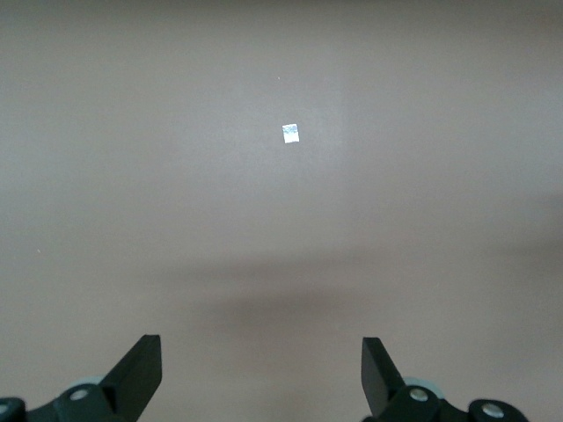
Compute the depth of the small tag at pixel (x=290, y=134) in camera coordinates. (in meters) Digits only. If something is missing from the image, reply None.
=> 0.573
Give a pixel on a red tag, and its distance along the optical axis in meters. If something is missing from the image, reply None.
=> None
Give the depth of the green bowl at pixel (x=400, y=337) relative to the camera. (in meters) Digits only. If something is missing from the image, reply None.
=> None
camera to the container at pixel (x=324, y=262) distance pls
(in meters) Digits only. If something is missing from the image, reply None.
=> None
